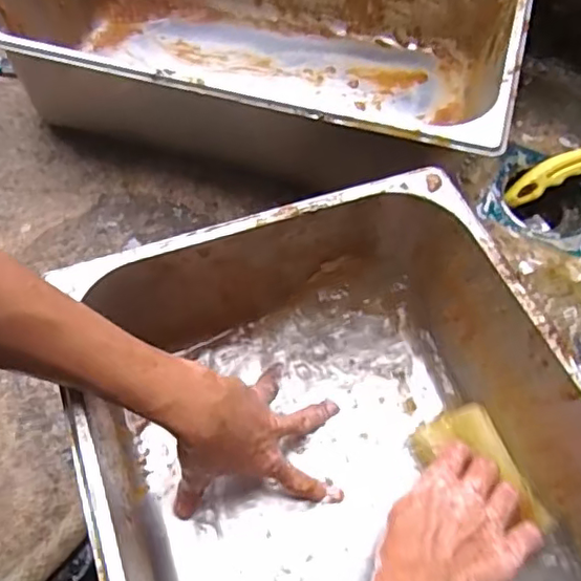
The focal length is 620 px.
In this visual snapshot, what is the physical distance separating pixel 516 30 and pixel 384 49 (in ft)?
0.708

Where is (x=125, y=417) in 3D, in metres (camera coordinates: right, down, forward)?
(-0.138, 0.105, 0.506)

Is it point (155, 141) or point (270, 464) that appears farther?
point (155, 141)

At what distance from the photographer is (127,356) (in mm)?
357

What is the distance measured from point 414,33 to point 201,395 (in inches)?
22.28

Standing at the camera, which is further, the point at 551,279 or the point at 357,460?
the point at 551,279

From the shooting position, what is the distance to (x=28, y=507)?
19.60 inches

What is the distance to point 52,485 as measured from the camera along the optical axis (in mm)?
508

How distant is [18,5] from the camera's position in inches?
24.86

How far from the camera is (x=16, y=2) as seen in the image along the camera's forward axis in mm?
627

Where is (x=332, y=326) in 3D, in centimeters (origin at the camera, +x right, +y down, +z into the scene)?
(3.5, 3.1, 55.1)

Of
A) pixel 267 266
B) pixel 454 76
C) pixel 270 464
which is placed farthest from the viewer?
pixel 454 76

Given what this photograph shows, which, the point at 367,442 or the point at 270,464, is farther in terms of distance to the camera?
the point at 367,442

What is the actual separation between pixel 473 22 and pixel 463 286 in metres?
0.390

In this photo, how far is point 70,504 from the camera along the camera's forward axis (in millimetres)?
502

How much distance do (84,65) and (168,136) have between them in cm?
12.7

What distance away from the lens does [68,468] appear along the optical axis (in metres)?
0.516

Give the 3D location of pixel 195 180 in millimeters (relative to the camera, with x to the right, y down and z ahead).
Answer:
(-107, -122, 679)

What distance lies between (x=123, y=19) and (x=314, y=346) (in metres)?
0.518

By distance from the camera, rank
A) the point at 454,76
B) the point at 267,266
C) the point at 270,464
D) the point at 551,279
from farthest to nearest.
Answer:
the point at 454,76, the point at 551,279, the point at 267,266, the point at 270,464

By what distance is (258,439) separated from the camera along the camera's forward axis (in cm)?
43.7

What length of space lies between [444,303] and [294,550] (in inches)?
8.90

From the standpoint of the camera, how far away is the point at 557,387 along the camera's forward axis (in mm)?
434
